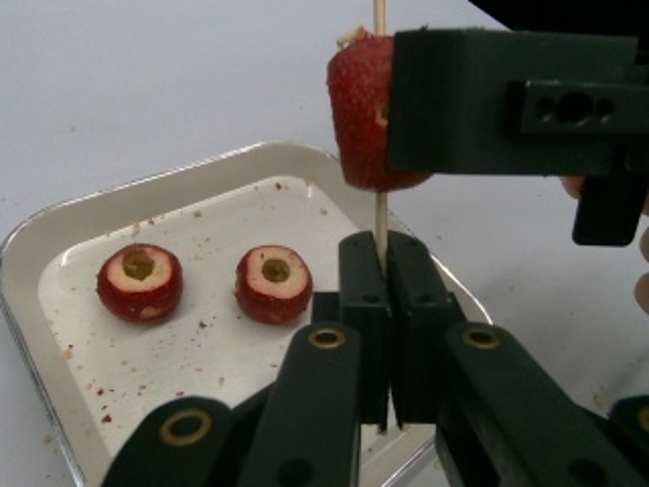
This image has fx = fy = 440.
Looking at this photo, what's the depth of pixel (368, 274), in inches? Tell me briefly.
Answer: The camera is separated from pixel (368, 274) by 3.3 inches.
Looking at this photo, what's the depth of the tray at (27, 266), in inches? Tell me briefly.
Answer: The camera is separated from the tray at (27, 266) by 6.4 inches.
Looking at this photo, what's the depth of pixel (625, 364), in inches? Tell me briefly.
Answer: The camera is separated from pixel (625, 364) by 8.1 inches.
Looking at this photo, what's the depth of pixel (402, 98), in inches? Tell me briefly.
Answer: The camera is separated from pixel (402, 98) by 2.6 inches.
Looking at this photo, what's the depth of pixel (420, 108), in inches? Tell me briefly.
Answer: The camera is separated from pixel (420, 108) by 2.5 inches.
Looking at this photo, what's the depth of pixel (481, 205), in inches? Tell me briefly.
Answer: The camera is separated from pixel (481, 205) by 10.1 inches.
